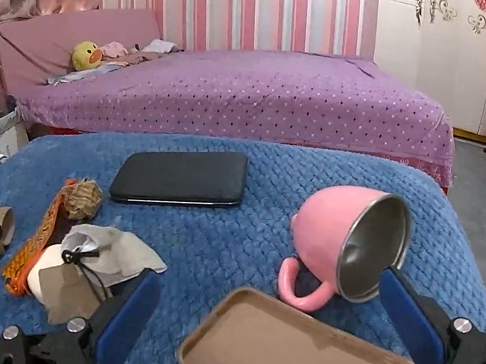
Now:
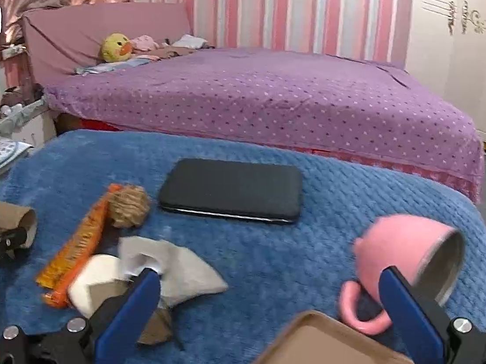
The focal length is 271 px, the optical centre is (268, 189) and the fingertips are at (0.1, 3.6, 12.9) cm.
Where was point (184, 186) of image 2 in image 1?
[134, 178]
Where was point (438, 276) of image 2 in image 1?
[388, 249]
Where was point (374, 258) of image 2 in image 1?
[309, 231]
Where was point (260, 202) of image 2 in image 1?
[204, 187]
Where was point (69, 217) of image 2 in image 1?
[35, 214]
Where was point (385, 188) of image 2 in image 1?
[334, 168]
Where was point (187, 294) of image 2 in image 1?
[127, 274]
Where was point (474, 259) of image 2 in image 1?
[431, 233]
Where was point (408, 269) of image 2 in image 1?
[337, 237]
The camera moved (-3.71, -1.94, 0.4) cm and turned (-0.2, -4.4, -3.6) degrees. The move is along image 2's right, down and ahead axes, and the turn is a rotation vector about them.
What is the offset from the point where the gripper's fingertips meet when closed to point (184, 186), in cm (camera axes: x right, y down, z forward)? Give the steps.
Match in image 1: (134, 178)
Lens distortion: too large to triangulate
Depth by eye: about 28.9 cm
Right of the camera: about -9.2 cm
Down from the camera: about -0.3 cm
From the fingertips = (right, down, depth) - fingertips = (-9.2, -0.3, 28.9) - (0.1, 3.6, 12.9) = (-9.3, -3.9, 16.0) cm
Between the fingers? no
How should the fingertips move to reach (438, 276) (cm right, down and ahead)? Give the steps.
Match in image 1: (388, 249)
Lens distortion: too large to triangulate
Depth by eye: about 18.7 cm
Right of the camera: about 14.4 cm
Down from the camera: about 7.3 cm
From the fingertips = (right, down, depth) - fingertips = (14.4, 7.3, 18.7) - (0.1, 3.6, 12.9) = (14.3, 3.7, 5.8) cm
Between the fingers? no
